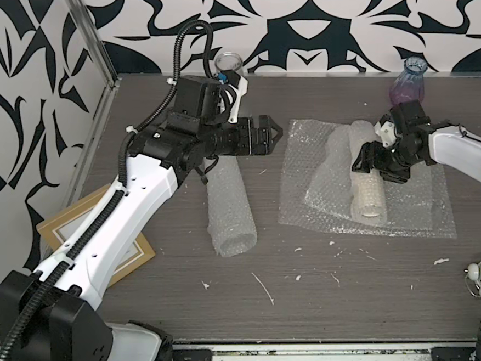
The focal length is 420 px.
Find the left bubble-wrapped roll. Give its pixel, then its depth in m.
(229, 212), 0.862 m
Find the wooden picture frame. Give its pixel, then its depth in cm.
(139, 254), 86.4 cm
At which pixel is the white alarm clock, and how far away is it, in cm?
(477, 274), 83.0 cm
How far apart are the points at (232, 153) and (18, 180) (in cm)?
49.7
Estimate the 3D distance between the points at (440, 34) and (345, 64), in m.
0.277
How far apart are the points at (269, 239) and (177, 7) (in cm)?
63.4
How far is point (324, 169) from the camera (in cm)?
97.6
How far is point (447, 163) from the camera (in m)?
0.700
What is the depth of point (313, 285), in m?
0.856
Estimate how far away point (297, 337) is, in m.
0.797
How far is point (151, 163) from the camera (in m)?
0.528
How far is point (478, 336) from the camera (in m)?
0.706
